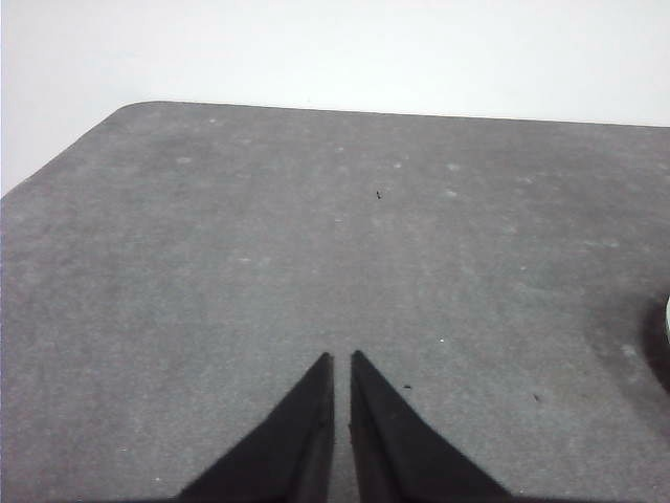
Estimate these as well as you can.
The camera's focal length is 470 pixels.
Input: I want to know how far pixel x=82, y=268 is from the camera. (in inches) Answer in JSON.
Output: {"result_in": 14}
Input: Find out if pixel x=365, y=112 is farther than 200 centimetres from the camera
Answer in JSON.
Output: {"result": false}
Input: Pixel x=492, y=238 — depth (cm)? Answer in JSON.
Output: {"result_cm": 42}
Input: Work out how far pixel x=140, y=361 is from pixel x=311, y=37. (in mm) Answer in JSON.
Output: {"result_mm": 519}
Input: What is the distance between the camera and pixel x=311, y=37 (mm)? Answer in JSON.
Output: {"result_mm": 647}
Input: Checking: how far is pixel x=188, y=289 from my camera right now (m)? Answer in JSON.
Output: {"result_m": 0.33}
